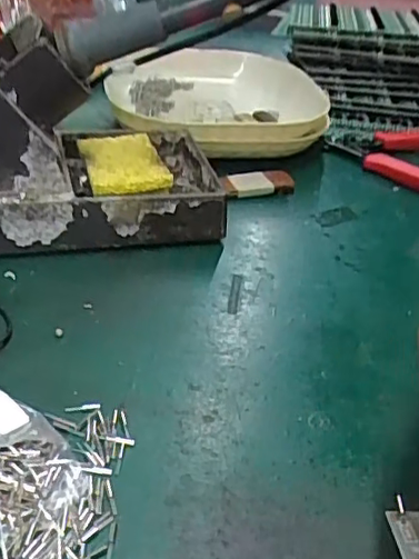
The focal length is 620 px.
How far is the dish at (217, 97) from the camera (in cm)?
42.2
